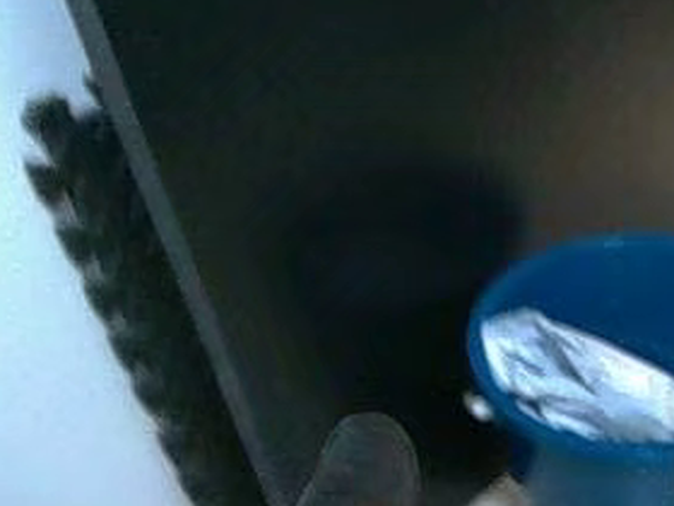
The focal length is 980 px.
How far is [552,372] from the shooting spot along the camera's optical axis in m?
0.84

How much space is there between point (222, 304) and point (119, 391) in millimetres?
163

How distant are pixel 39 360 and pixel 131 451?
0.13 meters

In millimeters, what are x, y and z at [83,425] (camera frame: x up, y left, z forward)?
(-137, 197, 806)

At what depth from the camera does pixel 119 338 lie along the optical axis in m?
0.79

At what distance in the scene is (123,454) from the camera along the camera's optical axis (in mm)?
844

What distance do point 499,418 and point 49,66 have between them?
0.43 m

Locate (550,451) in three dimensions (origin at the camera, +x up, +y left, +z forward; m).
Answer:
(-0.162, -0.174, 0.781)

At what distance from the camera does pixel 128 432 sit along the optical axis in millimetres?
842

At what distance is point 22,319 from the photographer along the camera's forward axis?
2.425 ft

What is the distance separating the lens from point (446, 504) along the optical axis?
38.92 inches

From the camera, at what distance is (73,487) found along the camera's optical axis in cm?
82.0

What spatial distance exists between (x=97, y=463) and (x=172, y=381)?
0.10 m

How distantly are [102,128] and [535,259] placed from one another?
1.361 feet

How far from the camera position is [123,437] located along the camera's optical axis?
83.9cm

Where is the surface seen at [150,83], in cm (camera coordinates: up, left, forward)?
(10.2, 11.0, 62.2)

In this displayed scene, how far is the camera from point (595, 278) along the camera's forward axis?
94.5cm
